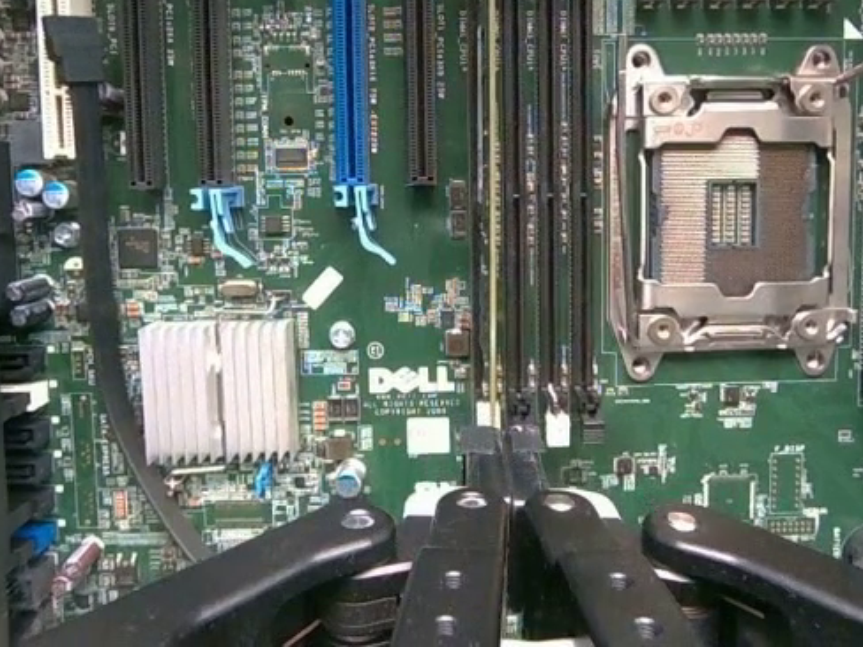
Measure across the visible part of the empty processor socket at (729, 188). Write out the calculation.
Real span ≈ 8.4 cm
Edge pixels: (727, 77), (732, 349)
Span in pixels = √((732 - 727)² + (349 - 77)²) = 272 px
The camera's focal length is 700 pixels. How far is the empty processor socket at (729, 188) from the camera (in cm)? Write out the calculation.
Depth = focal length · real span / span in pixels = 700 · 8.4 / 272 = 21.6 cm
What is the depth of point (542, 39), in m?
0.211
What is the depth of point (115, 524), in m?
0.219
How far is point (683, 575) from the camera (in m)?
0.095
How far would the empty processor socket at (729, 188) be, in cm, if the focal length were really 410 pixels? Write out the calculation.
Depth = focal length · real span / span in pixels = 410 · 8.4 / 272 = 12.7 cm
